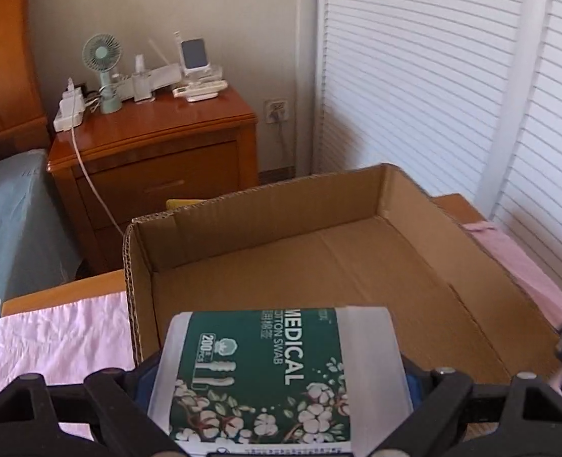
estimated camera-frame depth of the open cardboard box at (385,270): 32.7 cm
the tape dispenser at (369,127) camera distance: tape dispenser not visible
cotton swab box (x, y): (268,376)
